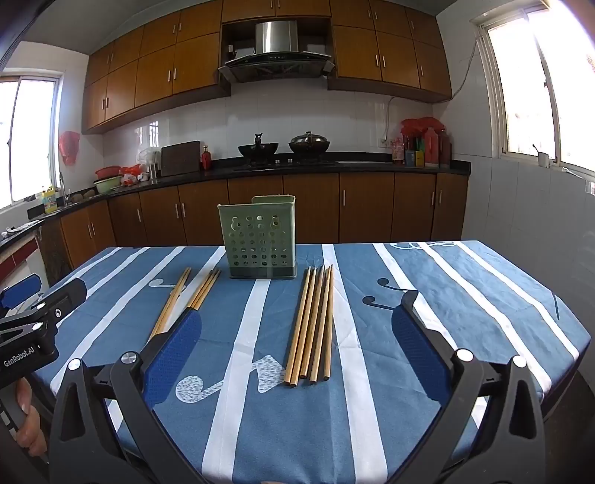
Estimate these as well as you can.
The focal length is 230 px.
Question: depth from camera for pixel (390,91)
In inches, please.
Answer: 64.5 inches.

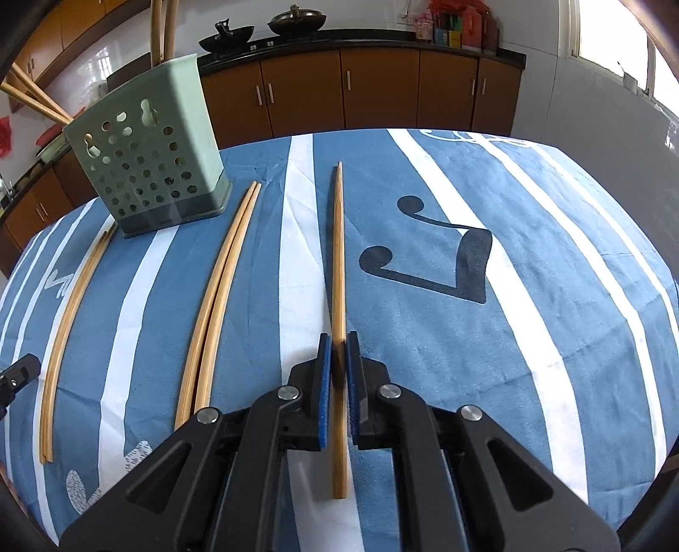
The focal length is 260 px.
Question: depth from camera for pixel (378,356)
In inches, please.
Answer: 5.0 inches.

